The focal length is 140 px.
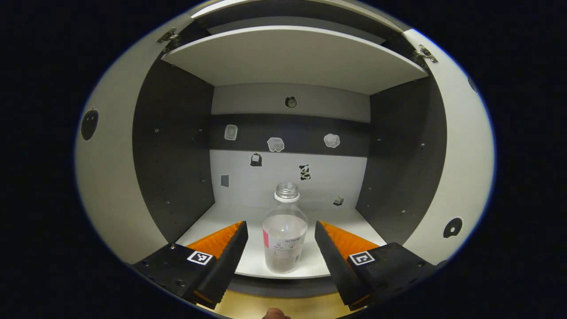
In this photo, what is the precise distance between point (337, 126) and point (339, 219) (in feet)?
0.998

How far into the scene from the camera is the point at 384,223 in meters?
0.246

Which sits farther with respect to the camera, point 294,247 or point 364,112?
point 364,112

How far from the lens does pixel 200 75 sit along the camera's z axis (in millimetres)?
248

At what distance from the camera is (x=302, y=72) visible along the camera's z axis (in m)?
0.262

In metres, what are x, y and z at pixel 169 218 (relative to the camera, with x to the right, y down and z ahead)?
(-0.228, 0.129, 0.195)

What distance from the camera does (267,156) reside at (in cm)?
39.1

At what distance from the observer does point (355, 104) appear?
336 mm

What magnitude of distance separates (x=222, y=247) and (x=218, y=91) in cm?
44.3

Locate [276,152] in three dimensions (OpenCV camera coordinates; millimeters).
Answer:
(-18, -30, 387)

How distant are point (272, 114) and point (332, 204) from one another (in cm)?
35.7

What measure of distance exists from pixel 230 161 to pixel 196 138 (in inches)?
5.18

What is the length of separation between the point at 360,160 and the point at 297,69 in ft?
1.069

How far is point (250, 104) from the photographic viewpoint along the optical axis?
1.175 feet

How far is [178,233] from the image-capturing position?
0.707ft

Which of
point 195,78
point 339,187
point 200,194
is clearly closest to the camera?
point 195,78

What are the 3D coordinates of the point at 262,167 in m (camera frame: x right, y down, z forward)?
(-0.058, 0.018, 0.400)

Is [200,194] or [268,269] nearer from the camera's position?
[268,269]

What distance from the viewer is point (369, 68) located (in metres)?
0.176

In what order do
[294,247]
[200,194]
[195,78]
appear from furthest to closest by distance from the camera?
1. [200,194]
2. [195,78]
3. [294,247]

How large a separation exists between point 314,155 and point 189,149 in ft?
1.069

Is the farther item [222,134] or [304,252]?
[222,134]

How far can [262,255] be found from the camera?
225 millimetres
